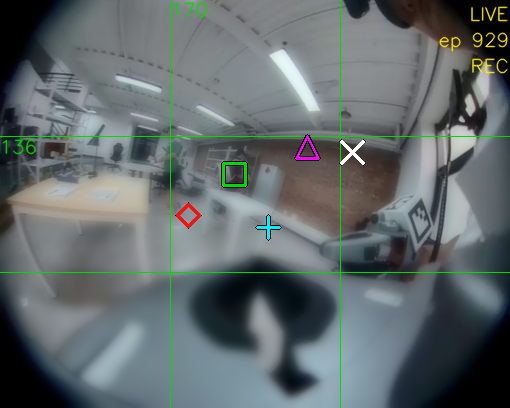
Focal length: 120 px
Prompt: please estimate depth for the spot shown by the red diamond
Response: 2.28 meters

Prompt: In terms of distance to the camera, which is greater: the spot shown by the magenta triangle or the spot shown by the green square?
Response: the spot shown by the magenta triangle

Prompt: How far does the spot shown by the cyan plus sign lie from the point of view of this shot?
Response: 2.93 meters

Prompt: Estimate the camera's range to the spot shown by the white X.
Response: 2.11 meters

